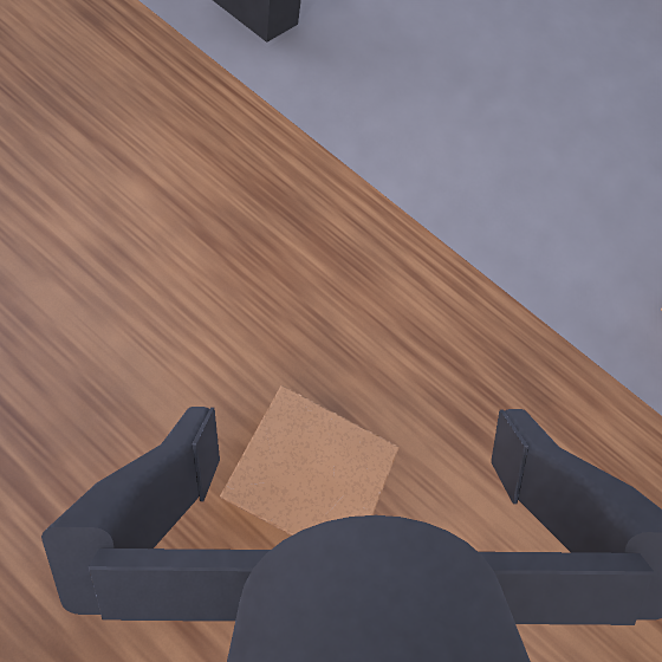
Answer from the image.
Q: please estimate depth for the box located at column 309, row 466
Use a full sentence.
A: From where the picture was taken, the box located at column 309, row 466 is about 21.1 cm away.
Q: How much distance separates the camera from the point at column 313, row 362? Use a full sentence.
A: Measured from the camera, the point at column 313, row 362 is 28.4 cm away.
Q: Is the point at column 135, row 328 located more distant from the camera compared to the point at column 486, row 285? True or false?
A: False.
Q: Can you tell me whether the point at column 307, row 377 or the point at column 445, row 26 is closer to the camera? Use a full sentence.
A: In the comparison between the point at column 307, row 377 and the point at column 445, row 26, the closer to the camera is the point at column 307, row 377.
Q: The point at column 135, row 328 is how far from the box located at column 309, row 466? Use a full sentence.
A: The point at column 135, row 328 lies at a distance from the box located at column 309, row 466 of about 14.2 cm.
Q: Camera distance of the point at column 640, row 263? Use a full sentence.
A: The picture puts the point at column 640, row 263 at a depth of 139.5 cm.
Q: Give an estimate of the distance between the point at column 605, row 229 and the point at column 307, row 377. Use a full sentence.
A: Measured point to point, the point at column 605, row 229 and the point at column 307, row 377 are 150.3 cm apart.
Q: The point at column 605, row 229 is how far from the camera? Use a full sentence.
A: The estimated depth of the point at column 605, row 229 from the camera is 142.1 cm.
